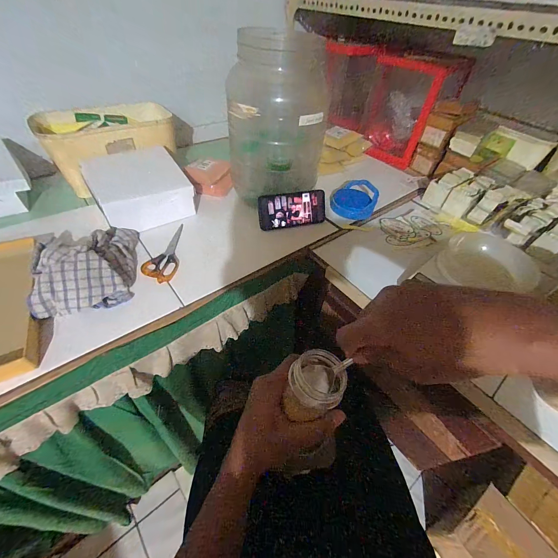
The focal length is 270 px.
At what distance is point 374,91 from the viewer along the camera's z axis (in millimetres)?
859

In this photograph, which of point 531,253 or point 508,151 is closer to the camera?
point 531,253

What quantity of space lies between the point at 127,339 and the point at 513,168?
107.3cm

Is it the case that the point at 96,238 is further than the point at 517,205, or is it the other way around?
the point at 517,205

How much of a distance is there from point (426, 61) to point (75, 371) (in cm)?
105.7

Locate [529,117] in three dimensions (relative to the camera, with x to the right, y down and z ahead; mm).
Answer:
(771, -498, 824)

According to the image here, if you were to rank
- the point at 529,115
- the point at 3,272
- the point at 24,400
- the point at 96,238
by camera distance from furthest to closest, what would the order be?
the point at 529,115
the point at 3,272
the point at 96,238
the point at 24,400

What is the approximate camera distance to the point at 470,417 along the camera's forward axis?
0.468m

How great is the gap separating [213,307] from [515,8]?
80.0 centimetres

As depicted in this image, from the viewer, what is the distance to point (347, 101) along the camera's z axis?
0.926 m

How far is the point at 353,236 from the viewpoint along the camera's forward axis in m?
0.637

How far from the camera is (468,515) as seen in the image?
755mm

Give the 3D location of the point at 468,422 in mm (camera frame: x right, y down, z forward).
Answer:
(338, 257, 477)

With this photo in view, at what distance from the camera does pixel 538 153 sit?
747mm

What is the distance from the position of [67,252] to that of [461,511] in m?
1.180

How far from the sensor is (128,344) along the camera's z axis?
43.0 centimetres

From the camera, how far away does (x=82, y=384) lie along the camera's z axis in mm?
414

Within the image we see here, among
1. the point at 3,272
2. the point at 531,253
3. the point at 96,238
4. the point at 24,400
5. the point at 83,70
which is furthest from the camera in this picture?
the point at 83,70

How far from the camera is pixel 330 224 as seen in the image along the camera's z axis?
64.8cm

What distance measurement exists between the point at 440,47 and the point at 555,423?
2.789ft

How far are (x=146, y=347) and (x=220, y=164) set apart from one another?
0.475 meters

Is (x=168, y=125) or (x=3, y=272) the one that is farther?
(x=168, y=125)

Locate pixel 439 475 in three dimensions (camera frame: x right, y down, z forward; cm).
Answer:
(50.9, 62.4, 84.9)
